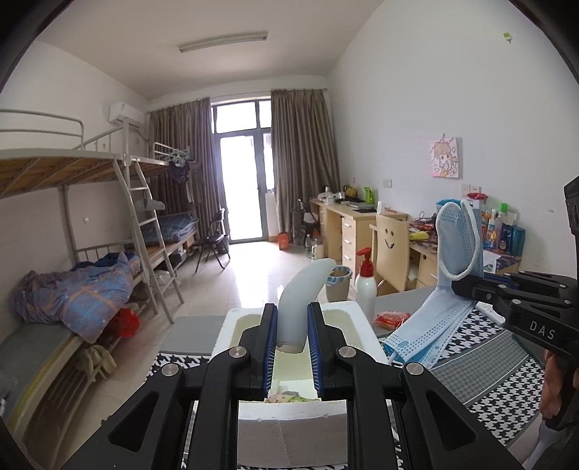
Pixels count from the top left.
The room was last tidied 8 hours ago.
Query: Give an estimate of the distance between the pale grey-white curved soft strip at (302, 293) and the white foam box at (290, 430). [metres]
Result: Best guess: 0.12 meters.
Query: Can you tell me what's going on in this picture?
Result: Black gripper fingers reach over a white box on a checkered table in a dorm-like room with bunk beds, desks and tall curtained glass doors.
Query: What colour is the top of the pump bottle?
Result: Red
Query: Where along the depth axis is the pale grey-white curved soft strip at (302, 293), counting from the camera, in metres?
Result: 0.14 meters, roughly.
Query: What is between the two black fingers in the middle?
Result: A pale grey-white curved strip
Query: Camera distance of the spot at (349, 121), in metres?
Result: I'd say 2.69 meters.
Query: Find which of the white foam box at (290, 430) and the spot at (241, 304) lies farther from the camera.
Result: the spot at (241, 304)
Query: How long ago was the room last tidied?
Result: It was last tidied 8 hours ago.
